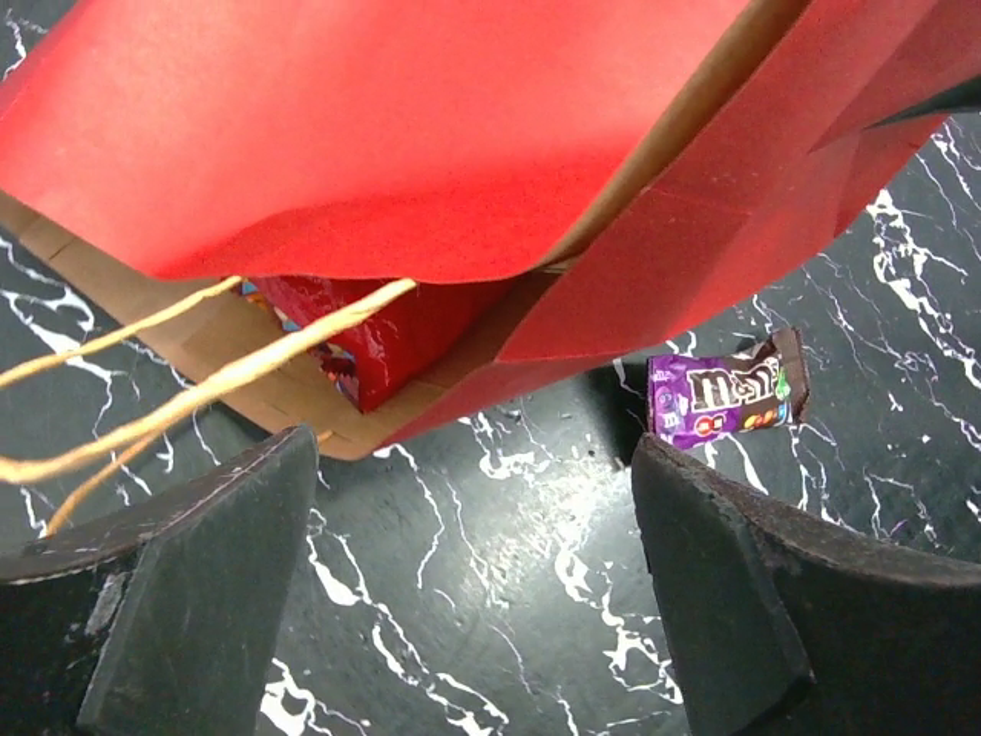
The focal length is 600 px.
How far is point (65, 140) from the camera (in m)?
0.210
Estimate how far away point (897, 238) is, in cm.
44.0
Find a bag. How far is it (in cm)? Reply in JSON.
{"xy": [638, 160], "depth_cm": 11.7}
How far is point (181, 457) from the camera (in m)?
0.284
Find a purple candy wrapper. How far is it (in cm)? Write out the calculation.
Position in the image: (702, 399)
Endpoints: (719, 358), (735, 433)
Span in pixels = √((735 - 719)² + (433 - 358)²) = 77 px
Physical span ≈ 4.4 cm
Depth = focal length × physical span / span in pixels = 600 × 4.4 / 77 = 34.3 cm
